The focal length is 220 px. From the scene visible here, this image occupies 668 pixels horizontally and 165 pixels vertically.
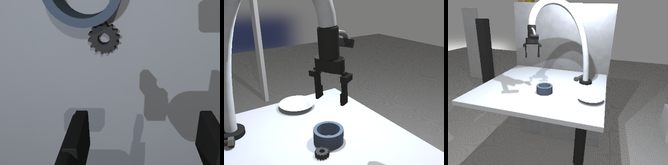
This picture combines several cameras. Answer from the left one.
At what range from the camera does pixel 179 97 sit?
1.166 feet

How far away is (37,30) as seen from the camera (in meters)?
0.331

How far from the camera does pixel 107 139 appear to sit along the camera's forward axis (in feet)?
1.305

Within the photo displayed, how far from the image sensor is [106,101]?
0.368m

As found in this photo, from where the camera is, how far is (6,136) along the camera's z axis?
41.0cm
